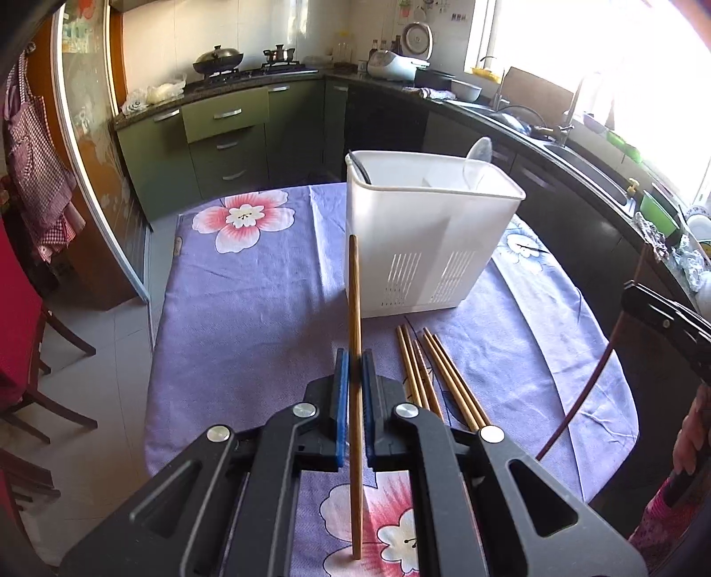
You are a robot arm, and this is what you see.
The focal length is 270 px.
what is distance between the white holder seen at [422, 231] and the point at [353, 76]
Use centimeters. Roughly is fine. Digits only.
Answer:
150
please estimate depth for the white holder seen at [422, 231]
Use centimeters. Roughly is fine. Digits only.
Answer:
19
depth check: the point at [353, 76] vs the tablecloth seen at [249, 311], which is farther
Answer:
point at [353, 76]
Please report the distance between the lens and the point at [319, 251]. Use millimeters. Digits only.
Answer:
342
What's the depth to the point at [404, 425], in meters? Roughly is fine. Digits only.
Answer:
0.07
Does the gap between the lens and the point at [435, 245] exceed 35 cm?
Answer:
No
